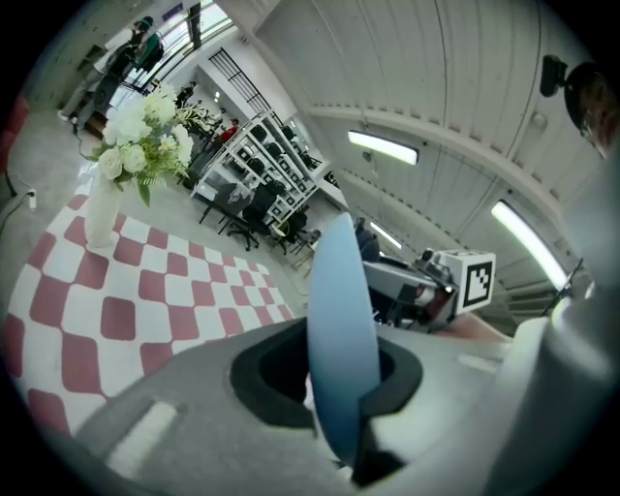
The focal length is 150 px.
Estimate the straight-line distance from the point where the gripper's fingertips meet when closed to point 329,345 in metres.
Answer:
0.04

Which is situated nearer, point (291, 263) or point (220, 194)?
point (220, 194)

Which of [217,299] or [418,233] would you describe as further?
[418,233]

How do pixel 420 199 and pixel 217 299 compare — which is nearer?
pixel 217 299

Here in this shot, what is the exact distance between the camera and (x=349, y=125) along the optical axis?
2.17m

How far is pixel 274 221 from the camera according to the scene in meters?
2.74

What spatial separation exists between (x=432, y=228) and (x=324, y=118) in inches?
125.86

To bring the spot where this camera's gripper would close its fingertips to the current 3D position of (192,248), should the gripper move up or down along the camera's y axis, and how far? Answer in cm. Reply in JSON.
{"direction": "up", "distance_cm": 4.4}

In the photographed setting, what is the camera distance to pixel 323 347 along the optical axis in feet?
0.24

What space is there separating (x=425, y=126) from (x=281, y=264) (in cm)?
318.4

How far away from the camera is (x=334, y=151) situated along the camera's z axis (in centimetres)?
329.4

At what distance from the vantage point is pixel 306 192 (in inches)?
132.39

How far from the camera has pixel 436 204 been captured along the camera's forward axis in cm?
211.6

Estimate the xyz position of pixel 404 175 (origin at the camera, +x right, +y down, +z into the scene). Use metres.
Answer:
(1.554, -1.258, 2.250)

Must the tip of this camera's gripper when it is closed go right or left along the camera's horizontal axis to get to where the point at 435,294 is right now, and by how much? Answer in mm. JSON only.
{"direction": "right", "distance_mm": 136}

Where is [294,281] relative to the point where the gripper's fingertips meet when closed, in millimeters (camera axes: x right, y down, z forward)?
(-469, 673, 2791)

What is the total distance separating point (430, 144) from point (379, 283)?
2.29m

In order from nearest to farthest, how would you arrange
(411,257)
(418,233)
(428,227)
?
(428,227)
(418,233)
(411,257)

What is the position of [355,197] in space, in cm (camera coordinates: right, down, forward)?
(116.6, -152.5, 436.5)

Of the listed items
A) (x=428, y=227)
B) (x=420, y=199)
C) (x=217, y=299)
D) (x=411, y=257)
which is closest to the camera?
(x=217, y=299)

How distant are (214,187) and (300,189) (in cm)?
181.2

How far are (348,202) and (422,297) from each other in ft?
15.32

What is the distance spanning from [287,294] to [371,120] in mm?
2920

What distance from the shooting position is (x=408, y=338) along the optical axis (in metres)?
0.07

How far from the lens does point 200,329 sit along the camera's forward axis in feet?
0.84

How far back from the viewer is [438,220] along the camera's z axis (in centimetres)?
233.9

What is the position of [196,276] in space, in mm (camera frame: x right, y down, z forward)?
(-359, 91, 354)
